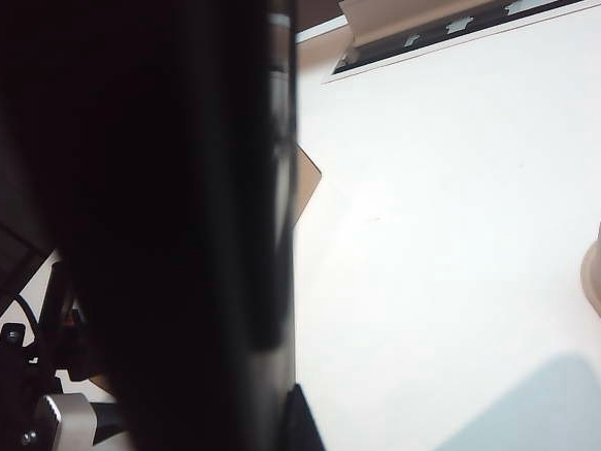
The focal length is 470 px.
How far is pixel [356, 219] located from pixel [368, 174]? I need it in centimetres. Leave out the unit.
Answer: 6.0
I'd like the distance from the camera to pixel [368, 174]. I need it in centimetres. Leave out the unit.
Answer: 48.3
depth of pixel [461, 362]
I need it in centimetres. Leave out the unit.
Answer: 30.0
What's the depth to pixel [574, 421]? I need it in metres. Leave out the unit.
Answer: 0.244
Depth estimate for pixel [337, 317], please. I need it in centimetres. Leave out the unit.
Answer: 38.5
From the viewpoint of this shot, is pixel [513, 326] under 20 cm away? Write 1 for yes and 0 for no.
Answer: 0
